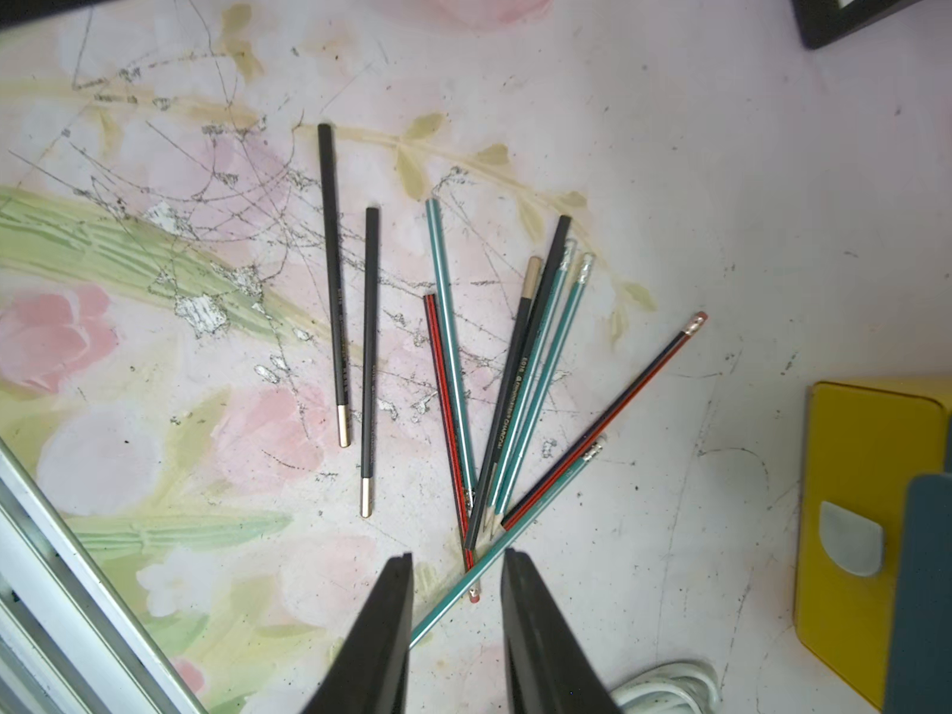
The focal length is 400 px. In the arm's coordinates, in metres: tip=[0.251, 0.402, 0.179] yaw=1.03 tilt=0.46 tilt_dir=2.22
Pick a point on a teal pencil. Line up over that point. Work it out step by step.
Teal pencil: at (512, 469)
Going straight down, the gripper lands at: (409, 424)
Error right in the image ≈ 0.066 m
Error up in the image ≈ -0.029 m
Image right, in the arm's axes = (cos(yaw), sin(yaw)) = (cos(1.03), sin(1.03)) = (0.515, 0.857)
Image up, in the arm's axes = (-sin(yaw), cos(yaw)) = (-0.857, 0.515)
Move = error right × image right + error up × image up = 0.066 × (0.515, 0.857) + (-0.029) × (-0.857, 0.515) = (0.059, 0.042) m
Goal = tip + move = (0.251, 0.402) + (0.059, 0.042) = (0.310, 0.444) m
Distance to move = √(0.059² + 0.042²) = 0.072 m
Lined up before moving (within 0.02 m)? 0.072 ≥ 0.02, so no
